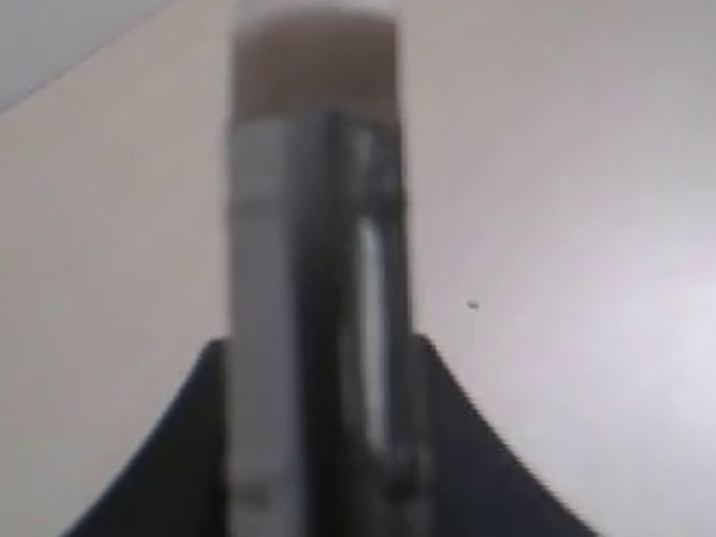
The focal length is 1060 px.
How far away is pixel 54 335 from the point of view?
16.94 inches

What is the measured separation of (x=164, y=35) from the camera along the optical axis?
678 millimetres

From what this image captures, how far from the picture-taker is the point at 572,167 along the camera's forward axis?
1.893 ft

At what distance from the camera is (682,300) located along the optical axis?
0.48 meters

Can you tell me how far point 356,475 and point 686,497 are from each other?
0.34 metres

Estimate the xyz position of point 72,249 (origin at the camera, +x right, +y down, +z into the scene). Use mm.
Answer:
(-130, -9, 479)

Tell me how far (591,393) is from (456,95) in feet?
0.85

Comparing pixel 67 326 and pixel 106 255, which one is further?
pixel 106 255

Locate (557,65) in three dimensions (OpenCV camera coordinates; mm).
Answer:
(129, -131, 684)

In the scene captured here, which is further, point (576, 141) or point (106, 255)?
point (576, 141)

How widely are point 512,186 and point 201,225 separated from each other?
0.538ft

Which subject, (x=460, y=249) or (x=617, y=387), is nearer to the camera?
(x=617, y=387)

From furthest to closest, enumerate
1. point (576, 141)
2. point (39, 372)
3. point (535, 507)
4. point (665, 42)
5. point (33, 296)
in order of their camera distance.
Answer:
point (665, 42) → point (576, 141) → point (33, 296) → point (39, 372) → point (535, 507)

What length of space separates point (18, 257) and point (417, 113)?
250mm

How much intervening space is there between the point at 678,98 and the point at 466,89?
13.2cm

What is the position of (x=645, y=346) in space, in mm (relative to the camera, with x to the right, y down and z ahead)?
(119, 31, 455)

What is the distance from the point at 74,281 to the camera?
46.0 cm

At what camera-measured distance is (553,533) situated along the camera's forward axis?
8.0 centimetres

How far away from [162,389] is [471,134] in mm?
261

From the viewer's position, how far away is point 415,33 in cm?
70.8

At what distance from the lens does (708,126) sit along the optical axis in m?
0.63

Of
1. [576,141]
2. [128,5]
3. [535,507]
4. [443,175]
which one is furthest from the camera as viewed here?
[128,5]

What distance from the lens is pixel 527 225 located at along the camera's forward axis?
524mm
